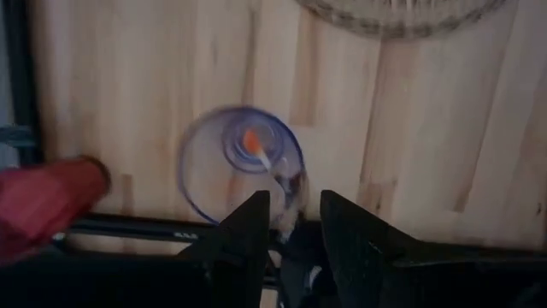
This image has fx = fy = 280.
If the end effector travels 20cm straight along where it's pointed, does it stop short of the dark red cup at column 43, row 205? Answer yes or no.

No.

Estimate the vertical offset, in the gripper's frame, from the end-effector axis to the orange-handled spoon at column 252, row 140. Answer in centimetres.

3.9 down

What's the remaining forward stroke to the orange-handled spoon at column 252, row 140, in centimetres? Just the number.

21.7

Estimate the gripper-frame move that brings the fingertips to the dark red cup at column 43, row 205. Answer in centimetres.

21.5 to the left; 6.8 down; 11.5 forward

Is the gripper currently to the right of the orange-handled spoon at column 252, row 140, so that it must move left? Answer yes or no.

Yes.

